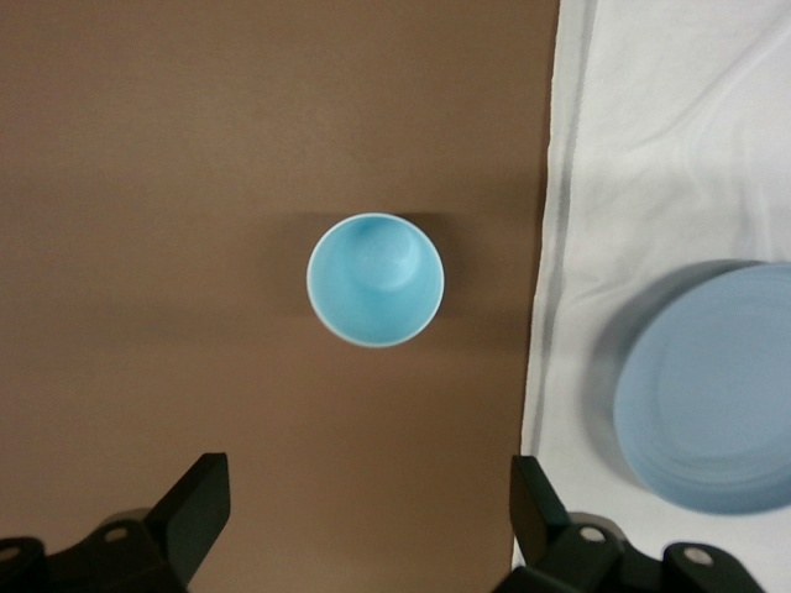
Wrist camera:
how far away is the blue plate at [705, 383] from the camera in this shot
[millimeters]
about 356mm
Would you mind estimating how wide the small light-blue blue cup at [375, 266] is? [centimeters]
about 8cm
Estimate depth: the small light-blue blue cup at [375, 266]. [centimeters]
about 35cm
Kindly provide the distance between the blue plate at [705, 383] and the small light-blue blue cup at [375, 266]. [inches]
about 10in
